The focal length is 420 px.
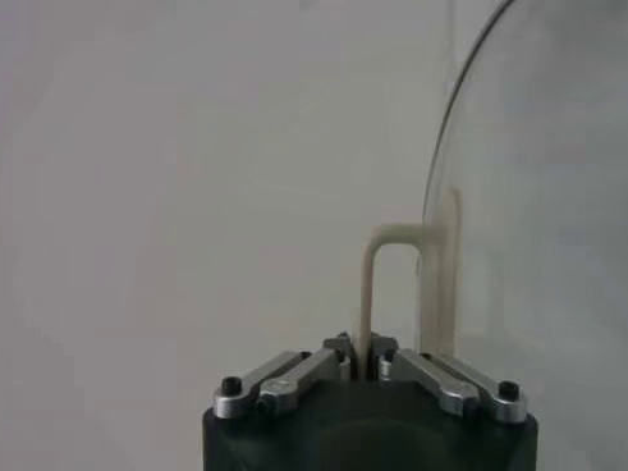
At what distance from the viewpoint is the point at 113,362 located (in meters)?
0.491

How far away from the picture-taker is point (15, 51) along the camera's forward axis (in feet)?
1.736

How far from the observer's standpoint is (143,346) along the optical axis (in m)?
0.484

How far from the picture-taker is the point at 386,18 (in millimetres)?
445

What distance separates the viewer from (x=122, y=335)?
0.490 m

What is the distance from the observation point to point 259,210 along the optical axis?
46.3 centimetres

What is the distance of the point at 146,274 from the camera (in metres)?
0.486

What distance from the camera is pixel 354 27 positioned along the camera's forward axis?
452 millimetres
